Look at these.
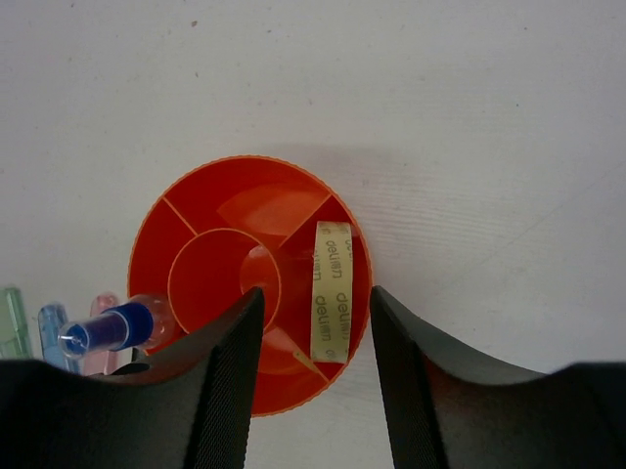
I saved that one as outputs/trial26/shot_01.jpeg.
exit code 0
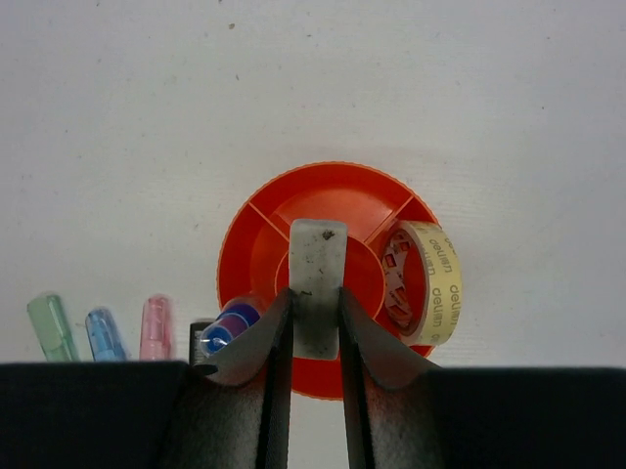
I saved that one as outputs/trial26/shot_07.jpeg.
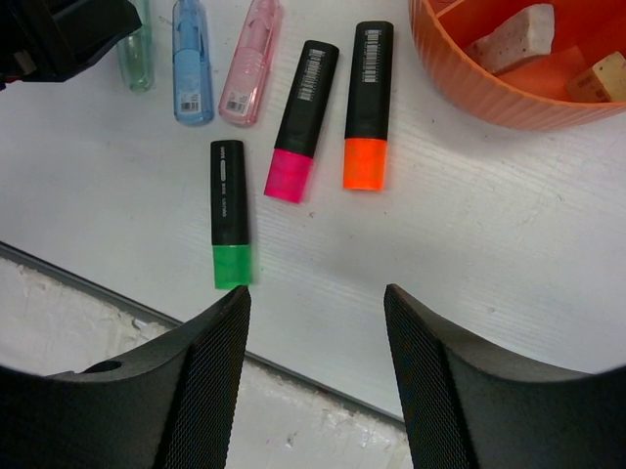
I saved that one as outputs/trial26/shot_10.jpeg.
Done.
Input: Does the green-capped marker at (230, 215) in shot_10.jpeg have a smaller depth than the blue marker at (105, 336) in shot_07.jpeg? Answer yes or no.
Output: yes
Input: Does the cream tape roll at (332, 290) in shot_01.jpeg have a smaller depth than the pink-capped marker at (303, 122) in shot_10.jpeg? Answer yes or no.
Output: yes
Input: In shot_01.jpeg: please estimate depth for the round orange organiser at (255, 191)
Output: around 0.288 meters
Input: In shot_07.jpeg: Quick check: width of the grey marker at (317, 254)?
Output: around 0.018 meters
